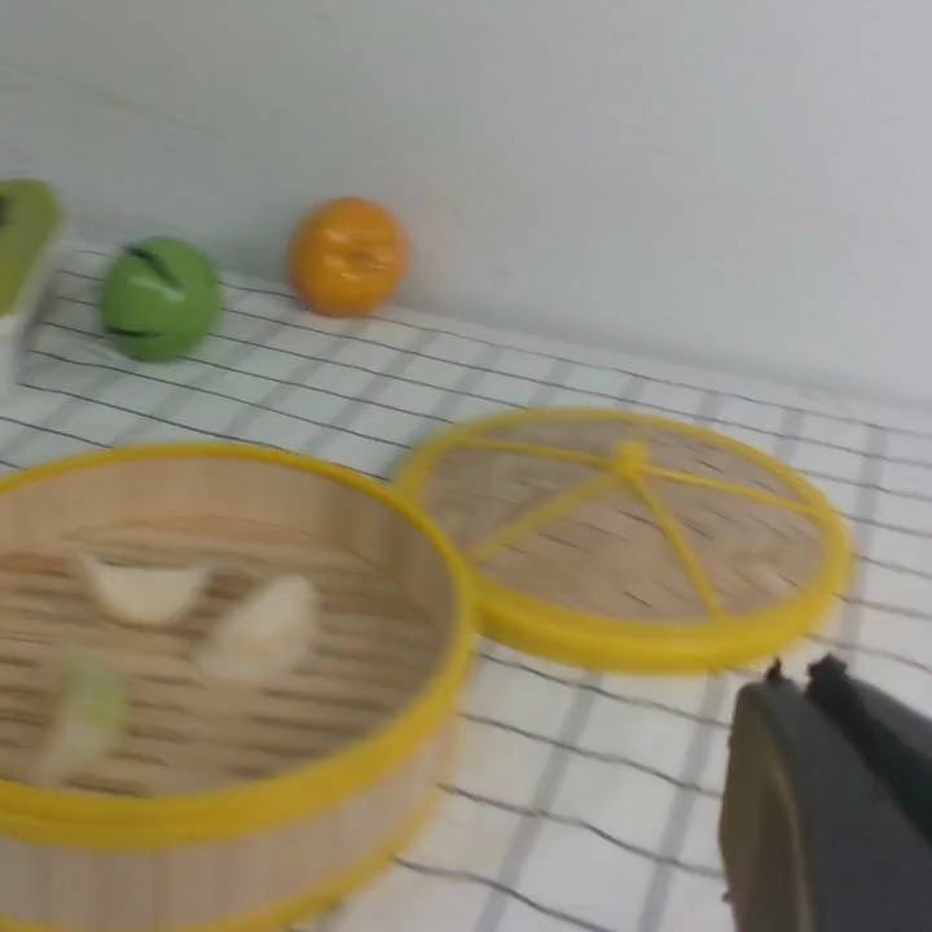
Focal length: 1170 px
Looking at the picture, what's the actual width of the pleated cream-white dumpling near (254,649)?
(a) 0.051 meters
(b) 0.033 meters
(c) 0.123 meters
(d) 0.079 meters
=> (b) 0.033 meters
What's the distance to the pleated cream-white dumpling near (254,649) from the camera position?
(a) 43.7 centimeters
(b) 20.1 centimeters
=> (a) 43.7 centimeters
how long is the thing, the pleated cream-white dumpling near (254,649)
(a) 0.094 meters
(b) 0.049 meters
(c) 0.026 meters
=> (b) 0.049 meters
